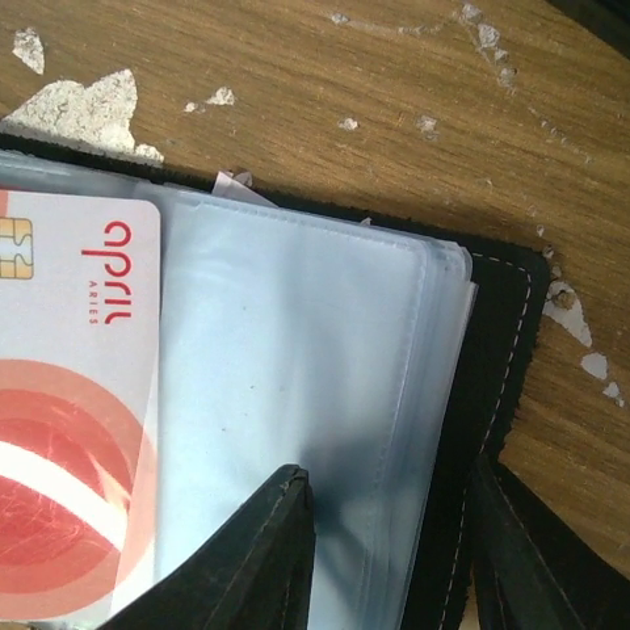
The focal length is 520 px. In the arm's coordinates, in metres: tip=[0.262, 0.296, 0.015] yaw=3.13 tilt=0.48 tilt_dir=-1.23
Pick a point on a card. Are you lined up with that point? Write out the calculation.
Card: pixel (63, 268)
Where the gripper would land: (393, 493)
Error right in the image ≈ -0.060 m
Error up in the image ≈ 0.042 m
Image right, in the arm's axes = (cos(yaw), sin(yaw)) = (cos(3.13), sin(3.13)) = (-1.000, 0.012)
Image up, in the arm's axes = (-sin(yaw), cos(yaw)) = (-0.012, -1.000)
Move = error right * image right + error up * image up = -0.060 * (-1.000, 0.012) + 0.042 * (-0.012, -1.000) = (0.059, -0.043) m
Goal = tip + move = (0.262, 0.296) + (0.059, -0.043) = (0.321, 0.253) m
Length of the move = sqrt(0.059^2 + (-0.043)^2) = 0.073 m
Lined up (within 0.02 m)? 0.073 >= 0.02, so no
